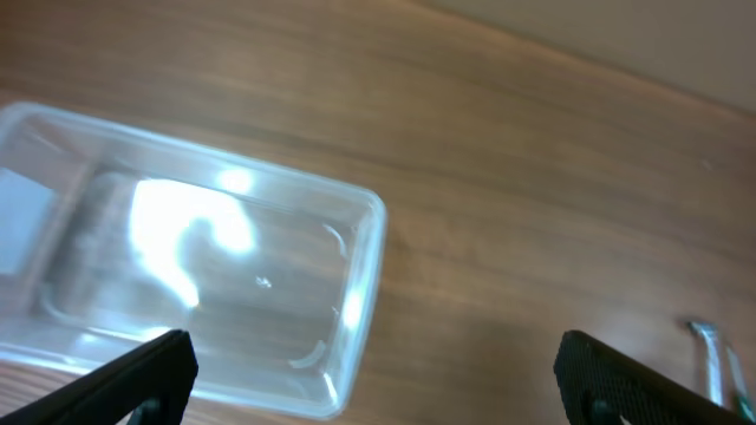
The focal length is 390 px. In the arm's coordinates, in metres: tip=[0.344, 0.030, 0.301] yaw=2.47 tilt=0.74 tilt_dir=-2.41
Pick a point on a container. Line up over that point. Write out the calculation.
Container: pixel (169, 234)
Where the gripper would land: (329, 325)
Gap right in the picture ≈ -0.167 m
Gap up in the picture ≈ 0.087 m
Picture right, in the arm's axes = (cos(yaw), sin(yaw)) = (cos(2.47), sin(2.47)) = (-0.783, 0.622)
Picture up, in the arm's axes = (-sin(yaw), cos(yaw)) = (-0.622, -0.783)
Move = gap right * picture right + gap up * picture up = -0.167 * (-0.783, 0.622) + 0.087 * (-0.622, -0.783) = (0.077, -0.172) m
New position = tip + move = (0.344, 0.030) + (0.077, -0.172) = (0.421, -0.142) m
Length of the move = sqrt(0.077^2 + (-0.172)^2) = 0.188 m
Lined up already (within 0.02 m)? 0.188 >= 0.02, so no
